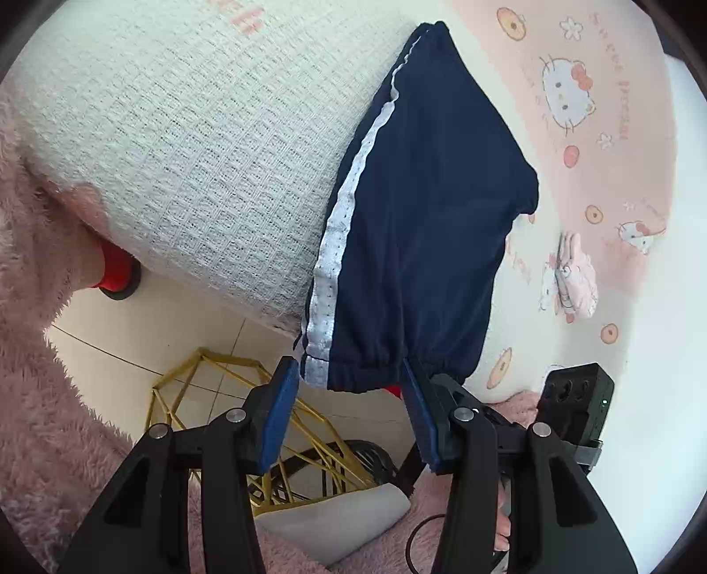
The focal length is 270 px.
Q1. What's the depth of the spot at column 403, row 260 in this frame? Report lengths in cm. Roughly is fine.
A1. 15 cm.

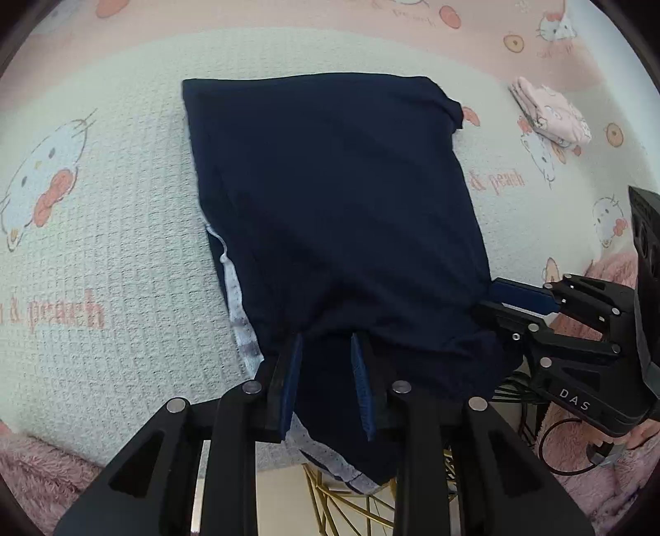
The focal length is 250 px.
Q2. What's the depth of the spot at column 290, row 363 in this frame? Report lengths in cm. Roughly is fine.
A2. 9 cm.

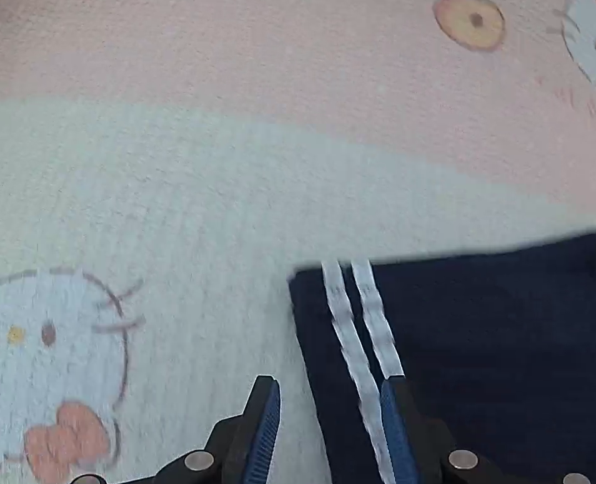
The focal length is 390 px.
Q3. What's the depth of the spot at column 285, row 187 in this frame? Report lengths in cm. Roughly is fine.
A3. 22 cm.

